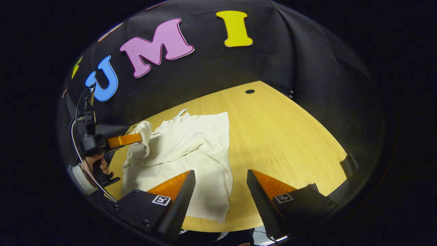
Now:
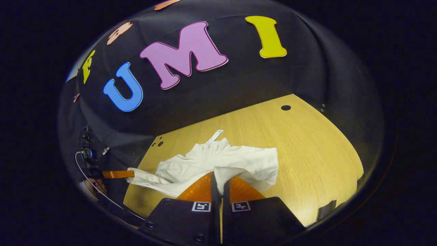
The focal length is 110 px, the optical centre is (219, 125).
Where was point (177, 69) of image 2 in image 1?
[149, 59]
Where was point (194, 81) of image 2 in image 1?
[163, 69]
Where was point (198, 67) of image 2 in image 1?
[167, 57]
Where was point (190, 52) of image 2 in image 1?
[162, 44]
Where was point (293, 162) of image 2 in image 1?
[246, 125]
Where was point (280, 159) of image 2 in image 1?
[234, 124]
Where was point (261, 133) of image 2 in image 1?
[219, 107]
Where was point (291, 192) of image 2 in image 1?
[246, 150]
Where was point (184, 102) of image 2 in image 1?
[155, 85]
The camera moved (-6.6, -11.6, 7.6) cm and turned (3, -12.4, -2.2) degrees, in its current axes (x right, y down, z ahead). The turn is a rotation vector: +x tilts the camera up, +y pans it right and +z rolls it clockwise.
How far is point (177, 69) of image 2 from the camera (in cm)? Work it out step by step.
Match in image 1: (149, 59)
Lens distortion: too large to triangulate
Estimated depth ≈ 38.9 cm
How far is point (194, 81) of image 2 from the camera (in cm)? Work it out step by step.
Match in image 1: (163, 69)
Lens distortion: too large to triangulate
Estimated depth ≈ 45.5 cm
